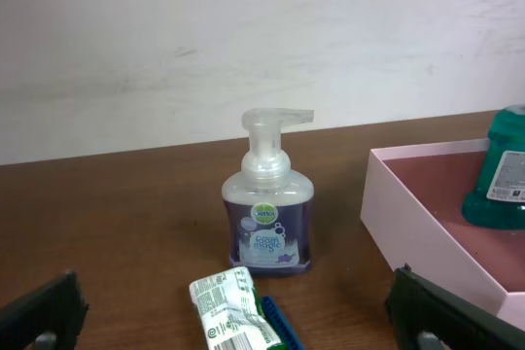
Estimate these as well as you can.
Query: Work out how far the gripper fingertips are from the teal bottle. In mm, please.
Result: 359mm
